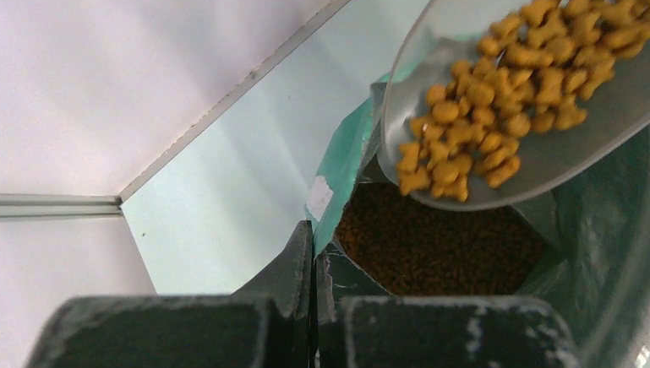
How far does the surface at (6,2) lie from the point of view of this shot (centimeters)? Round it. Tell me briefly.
Looking through the camera, the surface at (6,2) is about 32 centimeters away.

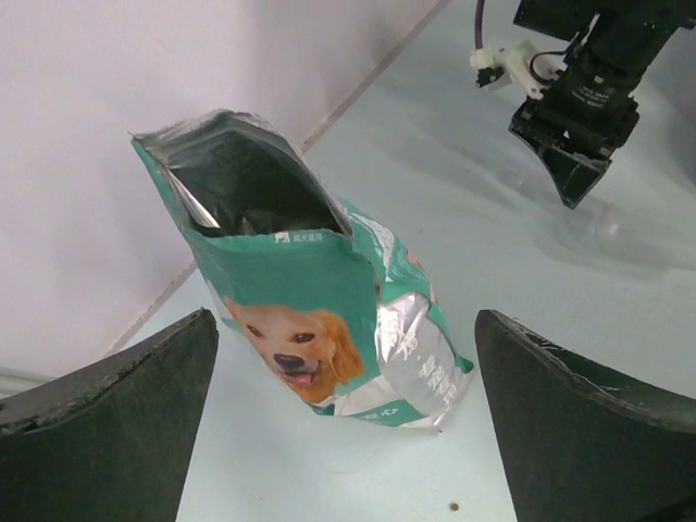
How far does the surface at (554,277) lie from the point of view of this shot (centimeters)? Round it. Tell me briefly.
Looking through the camera, the surface at (554,277) is about 54 centimeters away.

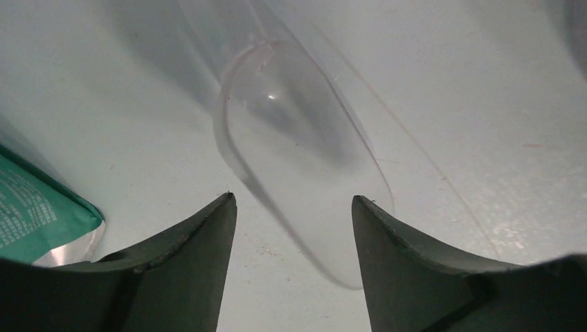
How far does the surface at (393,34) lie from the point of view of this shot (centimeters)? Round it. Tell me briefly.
Looking through the camera, the surface at (393,34) is about 13 centimeters away.

